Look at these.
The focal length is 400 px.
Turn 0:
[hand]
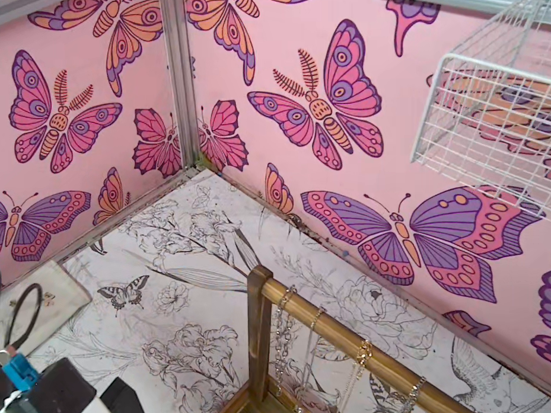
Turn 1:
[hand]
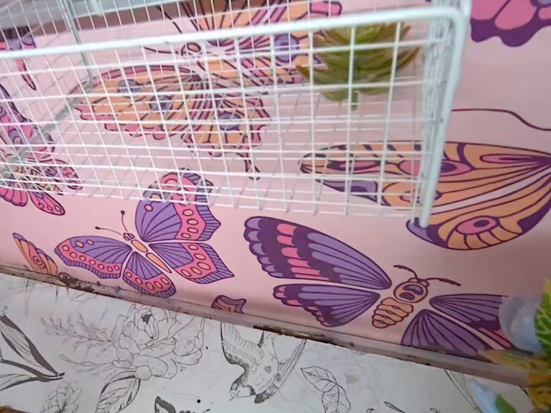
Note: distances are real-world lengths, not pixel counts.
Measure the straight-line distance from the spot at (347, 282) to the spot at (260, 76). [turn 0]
approximately 0.341 meters
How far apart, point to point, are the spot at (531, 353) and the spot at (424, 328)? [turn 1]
approximately 0.270 meters
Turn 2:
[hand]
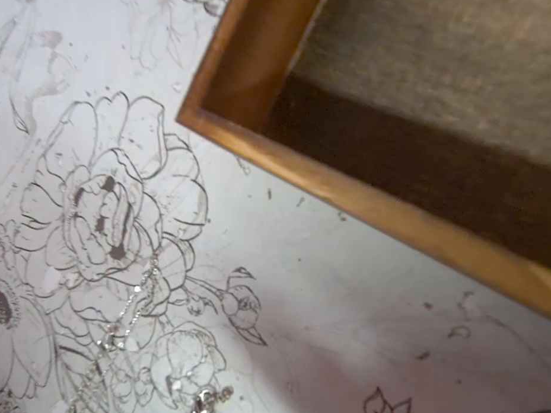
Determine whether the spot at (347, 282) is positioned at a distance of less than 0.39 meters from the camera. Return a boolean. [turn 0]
false
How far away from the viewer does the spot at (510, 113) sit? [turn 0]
approximately 0.486 meters
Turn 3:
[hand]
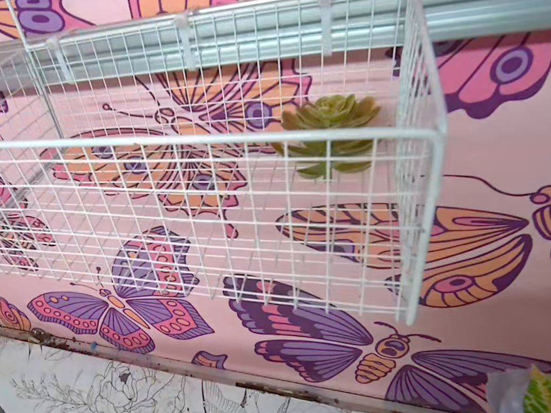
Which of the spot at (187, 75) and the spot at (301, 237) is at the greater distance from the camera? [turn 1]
the spot at (301, 237)
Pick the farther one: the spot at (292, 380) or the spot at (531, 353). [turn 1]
the spot at (292, 380)
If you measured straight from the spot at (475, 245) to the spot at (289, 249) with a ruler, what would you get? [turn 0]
approximately 0.262 meters
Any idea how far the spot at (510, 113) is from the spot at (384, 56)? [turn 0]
approximately 0.145 meters
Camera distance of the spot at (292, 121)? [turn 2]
approximately 0.138 meters
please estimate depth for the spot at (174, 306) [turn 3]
approximately 0.487 meters
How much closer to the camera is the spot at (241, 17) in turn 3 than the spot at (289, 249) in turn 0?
0.458 meters
